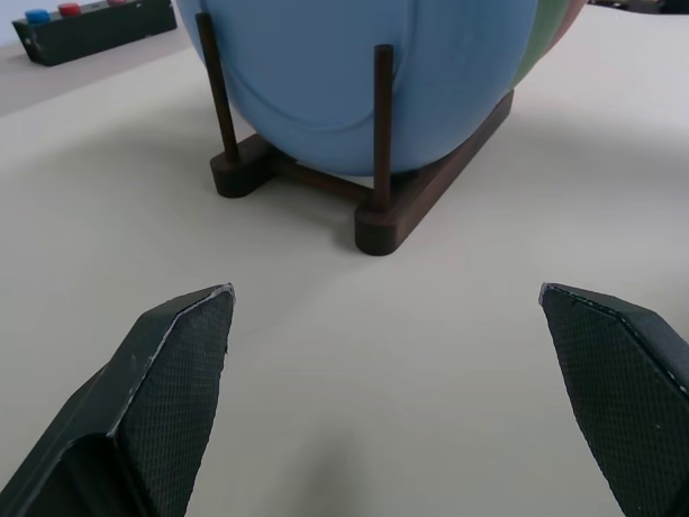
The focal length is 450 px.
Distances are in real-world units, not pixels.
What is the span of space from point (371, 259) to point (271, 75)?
102mm

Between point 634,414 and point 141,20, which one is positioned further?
point 141,20

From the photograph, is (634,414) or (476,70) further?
(476,70)

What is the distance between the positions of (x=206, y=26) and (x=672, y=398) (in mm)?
231

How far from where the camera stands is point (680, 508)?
6.1 centimetres

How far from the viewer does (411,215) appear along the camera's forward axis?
227 millimetres

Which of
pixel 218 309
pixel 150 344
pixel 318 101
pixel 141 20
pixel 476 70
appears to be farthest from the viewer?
pixel 141 20

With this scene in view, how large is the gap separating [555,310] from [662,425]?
34mm

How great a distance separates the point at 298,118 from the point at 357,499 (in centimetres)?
17.3

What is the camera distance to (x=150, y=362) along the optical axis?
0.06 metres

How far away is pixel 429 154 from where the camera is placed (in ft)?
0.71

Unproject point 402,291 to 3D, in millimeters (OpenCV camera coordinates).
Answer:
(27, 15, 203)

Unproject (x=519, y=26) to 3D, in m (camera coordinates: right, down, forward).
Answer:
(0.067, -0.089, 0.169)

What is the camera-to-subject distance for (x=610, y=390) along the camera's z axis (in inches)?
2.95

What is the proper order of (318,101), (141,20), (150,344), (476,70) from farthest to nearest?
(141,20)
(318,101)
(476,70)
(150,344)

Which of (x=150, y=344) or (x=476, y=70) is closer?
(x=150, y=344)

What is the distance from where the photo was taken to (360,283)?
8.18 inches

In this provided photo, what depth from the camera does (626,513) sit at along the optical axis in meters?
0.07

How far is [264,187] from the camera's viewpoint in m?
0.27

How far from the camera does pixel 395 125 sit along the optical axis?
0.20 metres

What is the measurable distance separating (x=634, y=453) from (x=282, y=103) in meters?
0.20

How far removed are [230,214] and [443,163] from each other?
0.12 meters

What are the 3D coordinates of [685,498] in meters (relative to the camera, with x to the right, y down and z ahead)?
(0.047, 0.033, 0.060)
